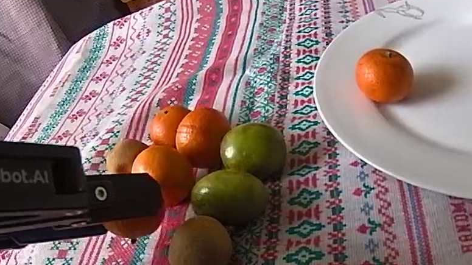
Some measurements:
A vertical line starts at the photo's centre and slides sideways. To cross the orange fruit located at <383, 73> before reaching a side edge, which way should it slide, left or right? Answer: right
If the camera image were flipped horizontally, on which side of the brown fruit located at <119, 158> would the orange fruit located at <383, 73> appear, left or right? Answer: left
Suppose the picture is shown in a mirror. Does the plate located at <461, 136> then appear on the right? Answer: no
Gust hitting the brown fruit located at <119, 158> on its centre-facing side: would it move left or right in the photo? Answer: left
